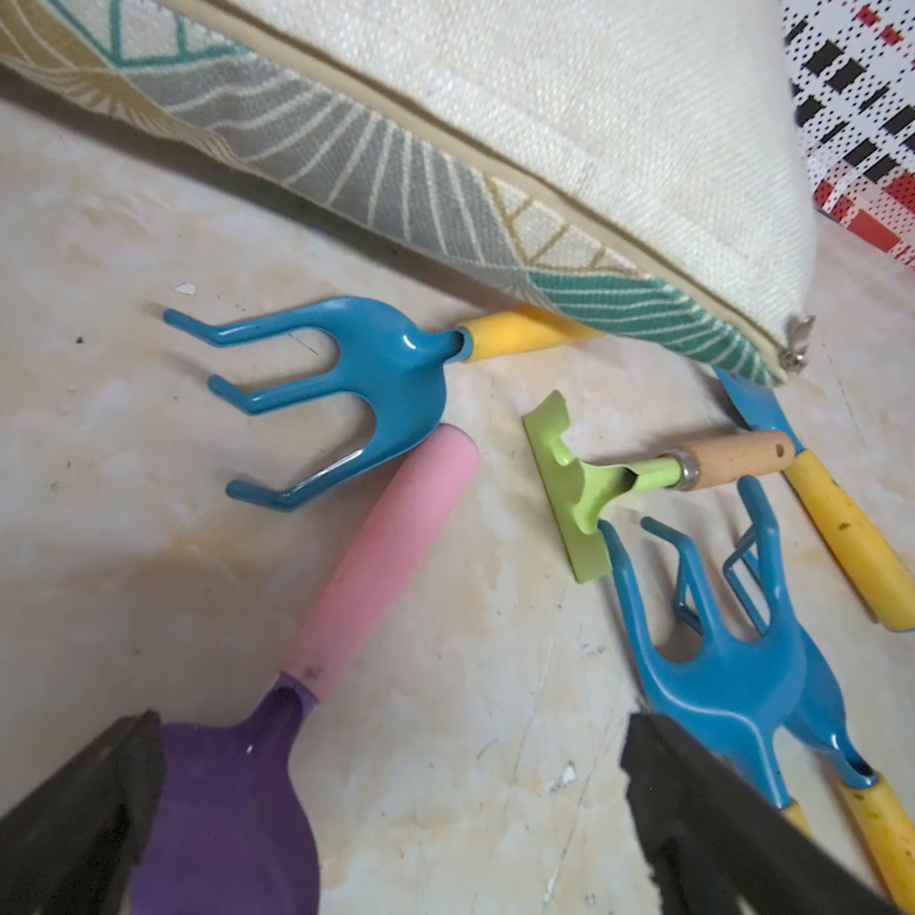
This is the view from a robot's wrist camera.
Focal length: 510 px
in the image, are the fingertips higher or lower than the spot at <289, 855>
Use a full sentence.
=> The fingertips are higher in the image.
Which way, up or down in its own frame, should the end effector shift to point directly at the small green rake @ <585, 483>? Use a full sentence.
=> In the end effector's frame, pointing straight at the small green rake @ <585, 483> requires the gripper to move down.
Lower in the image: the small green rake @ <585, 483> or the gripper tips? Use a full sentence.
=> The gripper tips are lower in the image.
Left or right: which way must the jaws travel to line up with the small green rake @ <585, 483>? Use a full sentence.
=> Measured against the claw, the small green rake @ <585, 483> lies right.
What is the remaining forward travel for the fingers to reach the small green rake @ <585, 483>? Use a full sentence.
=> Projected onto the approach axis, the distance from the fingertips to the small green rake @ <585, 483> comes to 0.125m.
